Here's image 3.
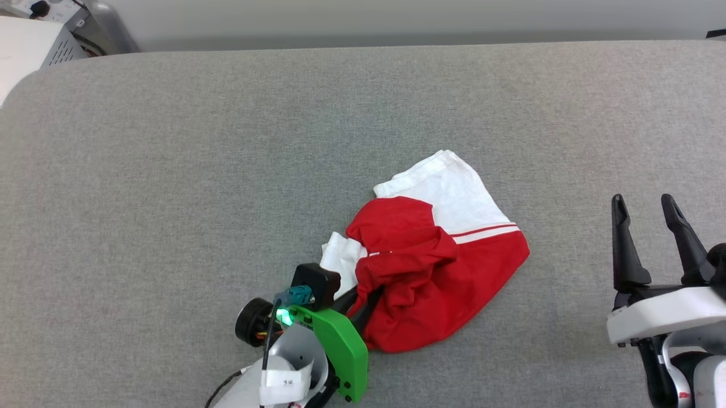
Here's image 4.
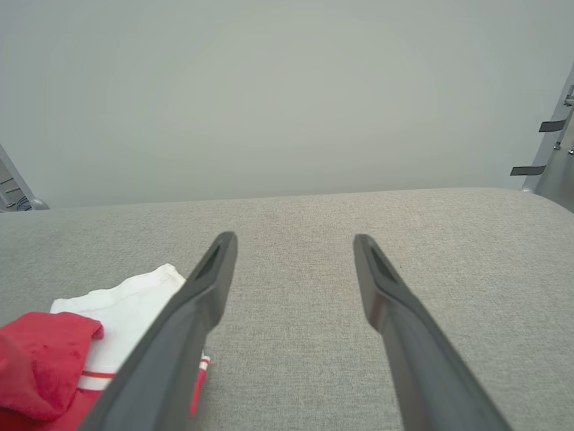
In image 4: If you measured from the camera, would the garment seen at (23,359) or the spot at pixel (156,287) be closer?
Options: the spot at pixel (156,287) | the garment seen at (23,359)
the garment seen at (23,359)
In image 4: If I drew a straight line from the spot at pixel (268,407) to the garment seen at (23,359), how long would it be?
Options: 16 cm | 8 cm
16 cm
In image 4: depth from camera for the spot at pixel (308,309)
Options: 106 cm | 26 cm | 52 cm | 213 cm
26 cm
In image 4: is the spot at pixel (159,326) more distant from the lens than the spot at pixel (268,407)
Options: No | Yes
No
